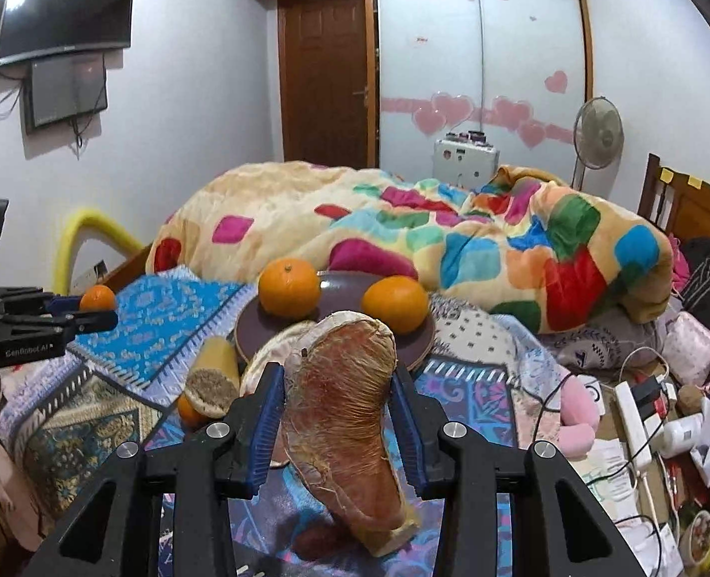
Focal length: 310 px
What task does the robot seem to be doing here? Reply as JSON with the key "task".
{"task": "holding a piece of fruit in the gripper above a bed"}
Less than 140cm from the camera: is that where the patchwork blanket @ (442, 236) is? Return a boolean.
True
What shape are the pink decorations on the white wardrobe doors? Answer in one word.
Hearts
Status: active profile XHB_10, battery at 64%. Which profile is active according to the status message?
The active profile is XHB_10.
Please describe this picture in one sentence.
A black gripper holds a large piece of fruit in a bedroom, with a plate of oranges and a colourful blanket on the bed behind it.
How far does the brown door @ (324, 66) lie from the point of view of this shot? Reply in plain English.
Around 217.8cm.
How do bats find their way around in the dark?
Many bats use echolocation, making high-pitched sounds and listening for the echoes.
